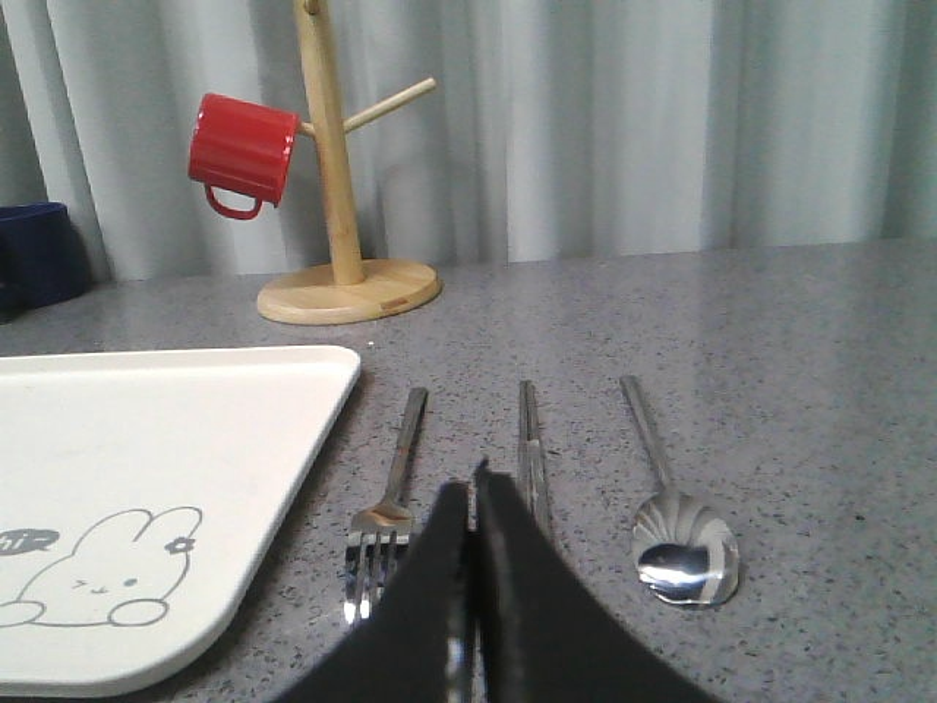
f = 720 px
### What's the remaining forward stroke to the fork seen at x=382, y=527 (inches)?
4.9 in.

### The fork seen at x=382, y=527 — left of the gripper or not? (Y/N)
Y.

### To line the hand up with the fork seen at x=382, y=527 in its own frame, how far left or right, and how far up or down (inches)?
1.3 in to the left; 3.5 in down.

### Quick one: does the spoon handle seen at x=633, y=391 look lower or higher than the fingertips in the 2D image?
Higher.

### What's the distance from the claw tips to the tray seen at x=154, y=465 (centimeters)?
28.5 cm.

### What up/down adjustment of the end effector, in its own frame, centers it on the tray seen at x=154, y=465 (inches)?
4.4 in down.

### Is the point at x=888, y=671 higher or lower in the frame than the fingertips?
Lower.

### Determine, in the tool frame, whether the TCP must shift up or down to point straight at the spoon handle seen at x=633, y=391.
Down.

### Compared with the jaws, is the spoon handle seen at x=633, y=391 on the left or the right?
Right.

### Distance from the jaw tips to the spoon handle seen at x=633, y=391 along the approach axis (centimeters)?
26.1 cm.

